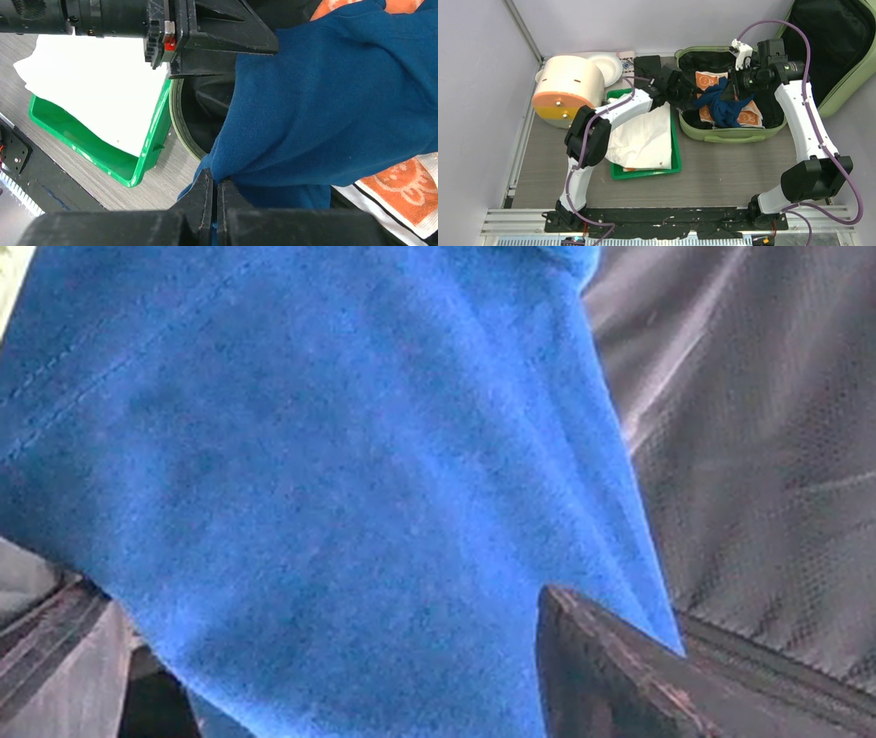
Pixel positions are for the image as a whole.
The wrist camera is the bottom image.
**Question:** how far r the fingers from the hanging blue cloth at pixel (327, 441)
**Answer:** From the fingertips, the distance to the hanging blue cloth at pixel (327, 441) comes to 2.8 cm.

